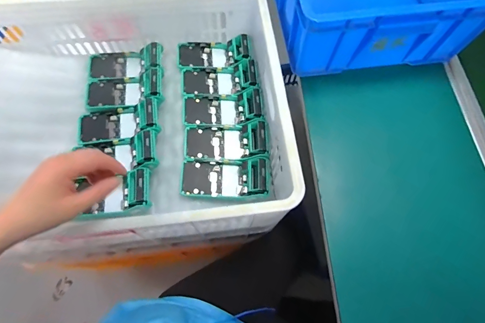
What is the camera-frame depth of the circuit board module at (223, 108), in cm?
62.7
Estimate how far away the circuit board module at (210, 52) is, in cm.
68.2
